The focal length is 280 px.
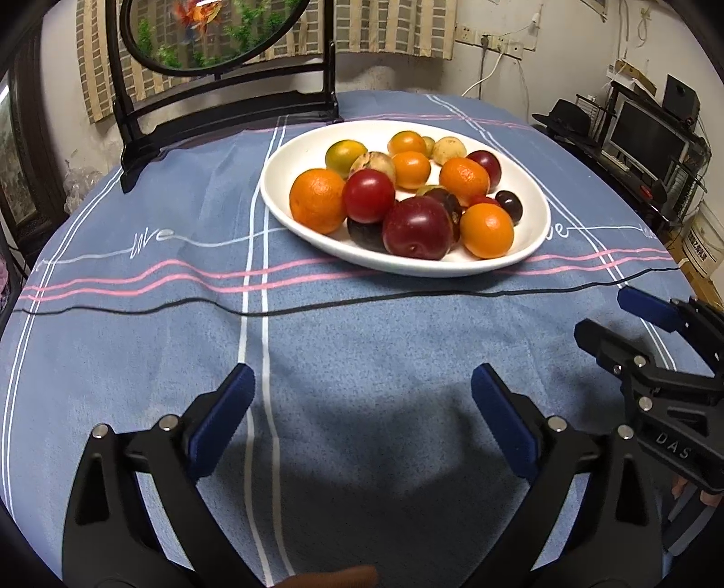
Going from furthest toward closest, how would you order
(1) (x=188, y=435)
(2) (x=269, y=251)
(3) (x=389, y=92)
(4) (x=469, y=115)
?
1. (3) (x=389, y=92)
2. (4) (x=469, y=115)
3. (2) (x=269, y=251)
4. (1) (x=188, y=435)

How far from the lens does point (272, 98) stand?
13.43 inches

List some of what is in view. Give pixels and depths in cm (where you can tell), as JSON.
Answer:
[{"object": "round painted screen", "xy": [226, 104], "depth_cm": 32.7}, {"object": "thin black cable", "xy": [362, 301]}, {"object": "white oval plate", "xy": [290, 158], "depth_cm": 24.6}, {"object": "monitor", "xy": [647, 136]}]

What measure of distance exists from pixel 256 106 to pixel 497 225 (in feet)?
1.28

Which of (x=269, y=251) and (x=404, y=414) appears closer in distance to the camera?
(x=404, y=414)

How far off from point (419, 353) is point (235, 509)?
128 millimetres

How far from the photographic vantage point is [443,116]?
388mm

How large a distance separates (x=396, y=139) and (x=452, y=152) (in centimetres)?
6.1

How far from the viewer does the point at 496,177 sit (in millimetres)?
233

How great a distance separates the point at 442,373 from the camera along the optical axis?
0.461ft

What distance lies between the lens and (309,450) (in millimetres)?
113

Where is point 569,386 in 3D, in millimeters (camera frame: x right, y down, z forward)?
(130, 62, 129)

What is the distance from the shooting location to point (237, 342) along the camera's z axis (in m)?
0.15

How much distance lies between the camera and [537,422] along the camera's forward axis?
6.6 cm

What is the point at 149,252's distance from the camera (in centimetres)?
18.5

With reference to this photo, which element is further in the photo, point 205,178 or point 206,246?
point 205,178

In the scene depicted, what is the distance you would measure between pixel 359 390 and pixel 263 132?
0.40 metres

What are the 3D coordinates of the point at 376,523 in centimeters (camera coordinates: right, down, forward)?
(0.7, 10.5, 9.0)
